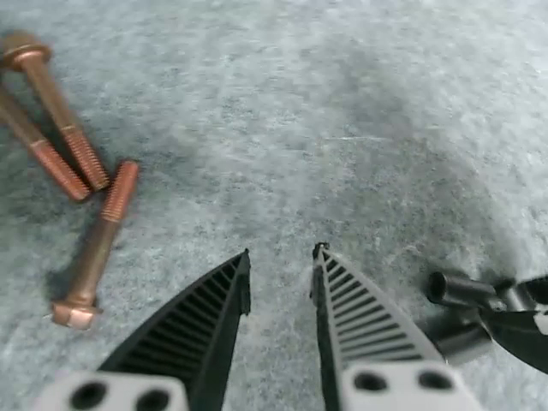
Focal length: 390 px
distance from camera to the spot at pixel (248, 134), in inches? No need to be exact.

Approximately 8 in.

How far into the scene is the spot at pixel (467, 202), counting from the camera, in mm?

Maybe 245 mm.

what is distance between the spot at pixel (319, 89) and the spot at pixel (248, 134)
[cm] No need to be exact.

Best guess: 5 cm.

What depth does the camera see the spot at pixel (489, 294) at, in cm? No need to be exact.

About 22 cm.

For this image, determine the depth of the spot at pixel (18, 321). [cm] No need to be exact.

I'd say 16 cm.

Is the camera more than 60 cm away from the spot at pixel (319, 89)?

no

